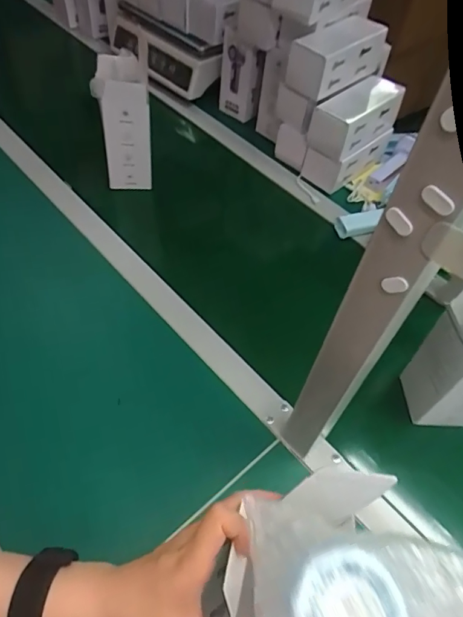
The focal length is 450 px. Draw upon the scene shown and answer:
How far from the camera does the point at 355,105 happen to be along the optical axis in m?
0.822

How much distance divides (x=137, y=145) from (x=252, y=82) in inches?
12.56

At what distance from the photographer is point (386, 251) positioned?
0.272 metres

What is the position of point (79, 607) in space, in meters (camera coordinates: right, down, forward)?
(-0.098, 0.194, 0.290)

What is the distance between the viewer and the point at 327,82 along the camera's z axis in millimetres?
736

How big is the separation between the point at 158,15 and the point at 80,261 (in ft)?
2.123

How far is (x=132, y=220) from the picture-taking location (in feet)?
4.254

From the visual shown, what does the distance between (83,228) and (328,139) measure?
0.448m

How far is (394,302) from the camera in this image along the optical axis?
0.957ft

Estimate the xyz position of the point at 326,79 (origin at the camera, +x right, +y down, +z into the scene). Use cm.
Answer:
(15.6, -37.4, 73.3)

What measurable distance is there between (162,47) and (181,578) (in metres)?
0.995

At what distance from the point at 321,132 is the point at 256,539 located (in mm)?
696

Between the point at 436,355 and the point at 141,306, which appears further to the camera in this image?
the point at 141,306

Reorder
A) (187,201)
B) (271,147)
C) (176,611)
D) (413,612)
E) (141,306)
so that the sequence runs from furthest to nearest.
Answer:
(187,201), (271,147), (141,306), (176,611), (413,612)

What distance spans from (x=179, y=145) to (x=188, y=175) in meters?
0.106

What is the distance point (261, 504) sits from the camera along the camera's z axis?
258mm

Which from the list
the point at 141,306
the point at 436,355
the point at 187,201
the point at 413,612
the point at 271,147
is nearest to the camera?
the point at 413,612

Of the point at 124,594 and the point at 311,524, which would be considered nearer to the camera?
the point at 311,524

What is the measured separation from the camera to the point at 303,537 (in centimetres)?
23.0

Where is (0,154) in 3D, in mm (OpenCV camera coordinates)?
(-428, -286, 830)

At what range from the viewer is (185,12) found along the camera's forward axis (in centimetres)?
94.8

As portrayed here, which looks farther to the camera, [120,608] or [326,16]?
[326,16]

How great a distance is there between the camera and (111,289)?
2.255ft
